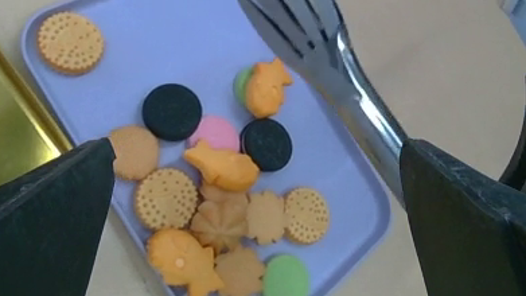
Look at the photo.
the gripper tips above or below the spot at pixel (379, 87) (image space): below
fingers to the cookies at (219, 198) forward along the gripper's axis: 10.2 cm
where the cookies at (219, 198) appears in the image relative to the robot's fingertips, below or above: below
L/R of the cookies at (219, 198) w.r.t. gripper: left
